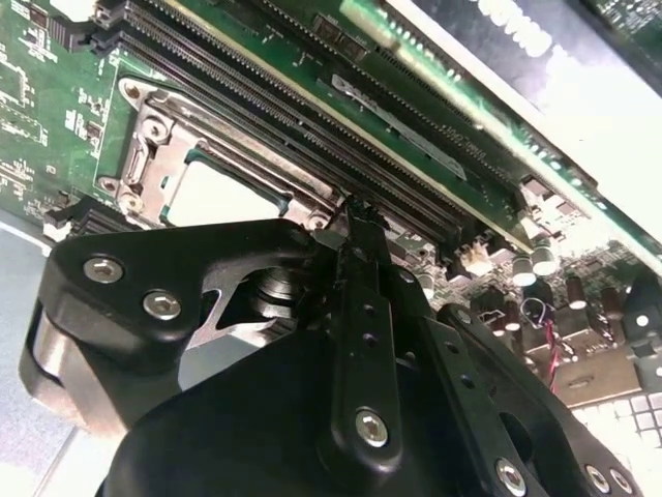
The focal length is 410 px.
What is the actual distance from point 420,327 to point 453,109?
2.66 inches

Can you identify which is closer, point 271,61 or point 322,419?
point 322,419

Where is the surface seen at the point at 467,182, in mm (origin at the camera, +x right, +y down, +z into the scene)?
(40, -18, 118)

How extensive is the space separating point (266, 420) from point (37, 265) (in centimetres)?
20.2

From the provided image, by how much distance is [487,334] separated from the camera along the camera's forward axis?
11.3cm

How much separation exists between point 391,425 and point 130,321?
44 millimetres

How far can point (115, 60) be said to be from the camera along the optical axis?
0.443ft

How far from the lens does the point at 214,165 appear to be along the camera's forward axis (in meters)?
0.152

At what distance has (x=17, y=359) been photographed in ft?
0.608

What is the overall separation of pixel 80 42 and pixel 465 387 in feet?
0.439

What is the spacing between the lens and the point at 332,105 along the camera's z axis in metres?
0.096

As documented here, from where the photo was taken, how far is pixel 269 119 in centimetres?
13.6

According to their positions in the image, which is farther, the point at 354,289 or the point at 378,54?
the point at 378,54

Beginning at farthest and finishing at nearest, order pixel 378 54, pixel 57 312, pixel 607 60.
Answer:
pixel 378 54 > pixel 57 312 > pixel 607 60

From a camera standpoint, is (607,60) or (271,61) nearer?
(607,60)

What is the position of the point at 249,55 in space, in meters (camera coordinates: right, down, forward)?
(-0.017, -0.042, 0.090)

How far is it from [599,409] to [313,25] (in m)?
0.177

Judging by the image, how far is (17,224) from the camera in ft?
0.693

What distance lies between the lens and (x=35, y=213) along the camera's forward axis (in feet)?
0.683

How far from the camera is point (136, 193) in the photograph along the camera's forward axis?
6.80 inches

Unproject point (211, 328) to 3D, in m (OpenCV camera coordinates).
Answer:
(-0.027, 0.019, 0.095)

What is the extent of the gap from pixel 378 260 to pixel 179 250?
0.061m

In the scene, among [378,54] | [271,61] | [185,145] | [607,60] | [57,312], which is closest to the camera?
[607,60]
